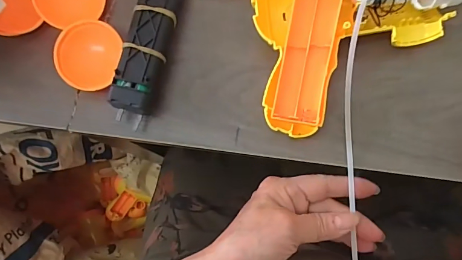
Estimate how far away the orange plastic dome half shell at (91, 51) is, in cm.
28.1
